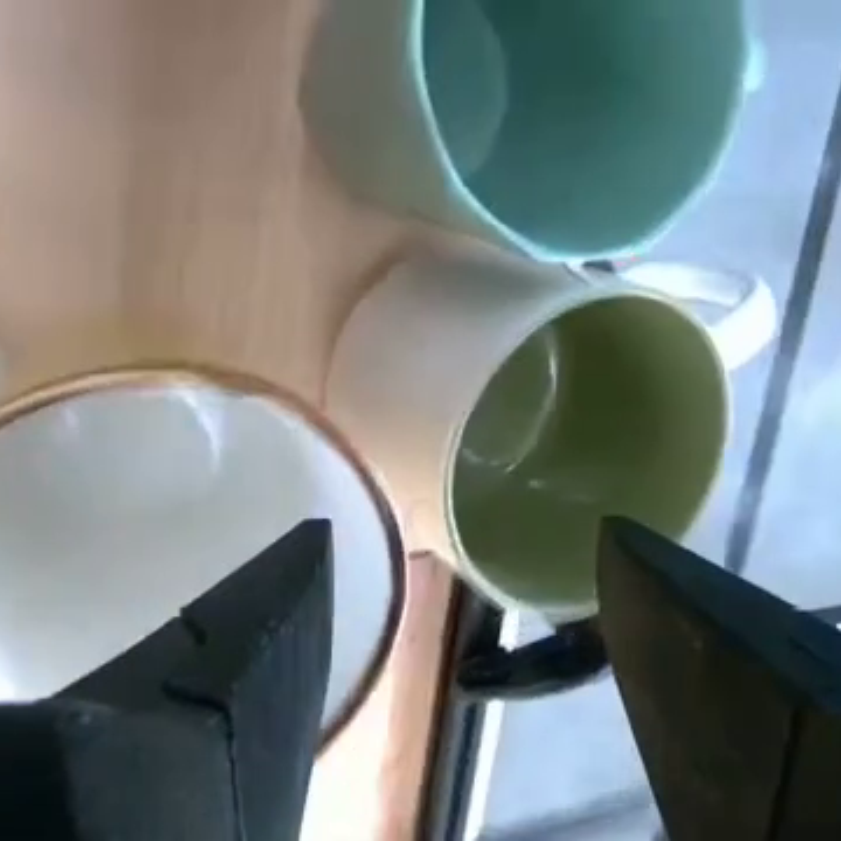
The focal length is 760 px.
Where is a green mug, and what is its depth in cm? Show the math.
Location: (519, 117)
Endpoints: (311, 130), (730, 130)
Apparent size = 730 - 311 = 419 px
Actual size ~ 11.9 cm
Distance = focal length * actual size / apparent size = 760 * 11.9 / 419 = 21.6 cm
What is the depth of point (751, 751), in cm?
6.8
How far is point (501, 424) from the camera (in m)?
0.279
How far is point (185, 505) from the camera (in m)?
0.237
